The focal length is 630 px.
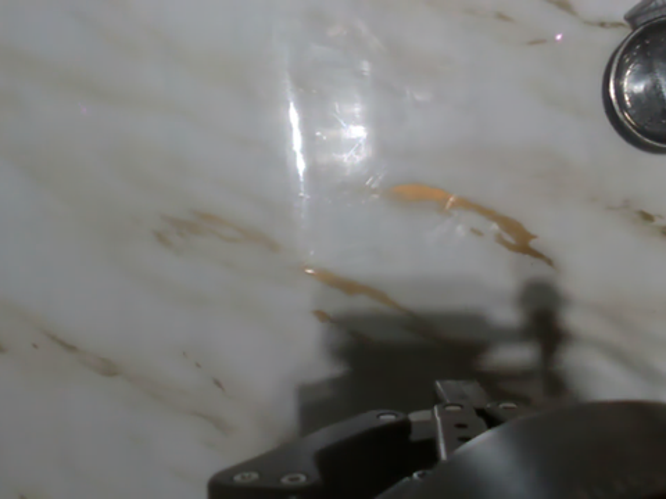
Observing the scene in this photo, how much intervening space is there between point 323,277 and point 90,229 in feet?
0.470

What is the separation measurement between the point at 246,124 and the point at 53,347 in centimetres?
17.9

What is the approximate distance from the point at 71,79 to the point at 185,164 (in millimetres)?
83

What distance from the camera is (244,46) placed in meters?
0.378

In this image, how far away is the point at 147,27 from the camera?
1.237 ft

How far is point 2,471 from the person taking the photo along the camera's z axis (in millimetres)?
390

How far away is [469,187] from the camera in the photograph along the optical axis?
0.382m

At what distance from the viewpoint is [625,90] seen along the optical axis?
375 mm

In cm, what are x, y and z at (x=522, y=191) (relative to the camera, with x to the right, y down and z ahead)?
(11.6, -3.5, 38.2)

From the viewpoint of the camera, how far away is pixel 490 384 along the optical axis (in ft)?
1.275

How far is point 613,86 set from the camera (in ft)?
1.221

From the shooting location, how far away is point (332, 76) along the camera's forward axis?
379mm

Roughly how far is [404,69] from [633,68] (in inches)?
5.40

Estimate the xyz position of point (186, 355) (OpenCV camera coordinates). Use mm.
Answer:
(-90, 65, 387)

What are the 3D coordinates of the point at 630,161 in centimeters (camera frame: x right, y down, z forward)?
(18.2, -5.4, 38.1)

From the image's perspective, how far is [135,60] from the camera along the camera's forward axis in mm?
378

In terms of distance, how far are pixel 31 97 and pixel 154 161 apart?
0.081m
